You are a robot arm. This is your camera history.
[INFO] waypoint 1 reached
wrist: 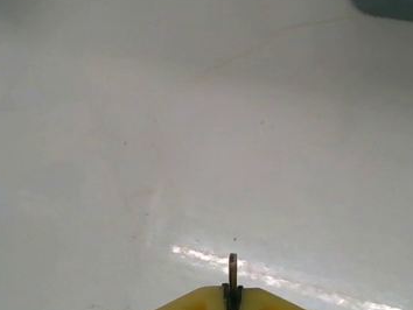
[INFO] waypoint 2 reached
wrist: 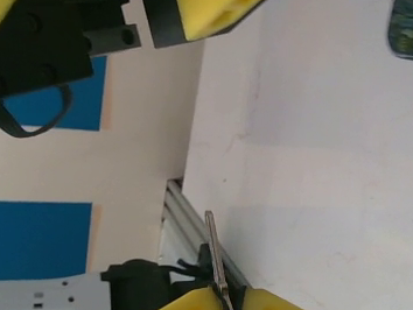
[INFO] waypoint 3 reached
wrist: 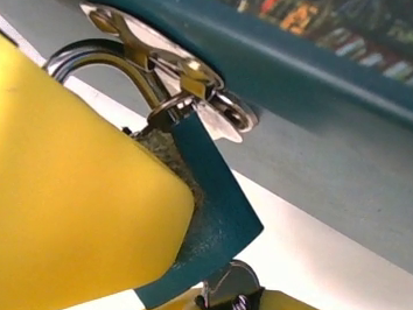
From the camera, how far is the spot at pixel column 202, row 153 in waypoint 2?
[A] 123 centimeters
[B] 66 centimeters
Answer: [B] 66 centimeters
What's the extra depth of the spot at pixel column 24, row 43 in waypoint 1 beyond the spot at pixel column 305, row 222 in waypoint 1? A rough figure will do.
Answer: 3 centimeters.
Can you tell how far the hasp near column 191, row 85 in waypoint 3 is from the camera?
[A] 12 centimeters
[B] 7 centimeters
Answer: [B] 7 centimeters
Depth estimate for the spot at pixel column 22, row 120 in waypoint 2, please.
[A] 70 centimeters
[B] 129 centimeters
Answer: [A] 70 centimeters
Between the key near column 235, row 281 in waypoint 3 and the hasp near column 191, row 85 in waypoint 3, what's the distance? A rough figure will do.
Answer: 4 centimeters.
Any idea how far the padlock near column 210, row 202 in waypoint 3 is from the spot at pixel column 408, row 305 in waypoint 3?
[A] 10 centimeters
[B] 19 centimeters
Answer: [A] 10 centimeters
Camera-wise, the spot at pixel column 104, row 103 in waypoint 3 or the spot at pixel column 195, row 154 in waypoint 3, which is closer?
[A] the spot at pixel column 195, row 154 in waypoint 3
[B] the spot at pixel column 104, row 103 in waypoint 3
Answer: [A] the spot at pixel column 195, row 154 in waypoint 3
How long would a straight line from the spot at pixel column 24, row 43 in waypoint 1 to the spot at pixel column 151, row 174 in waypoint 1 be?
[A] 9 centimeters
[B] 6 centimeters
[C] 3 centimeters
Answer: [A] 9 centimeters
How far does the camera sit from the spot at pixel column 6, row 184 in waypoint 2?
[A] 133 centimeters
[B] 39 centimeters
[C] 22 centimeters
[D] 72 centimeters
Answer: [D] 72 centimeters
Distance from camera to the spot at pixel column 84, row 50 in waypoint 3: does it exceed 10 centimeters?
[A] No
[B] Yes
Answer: [A] No
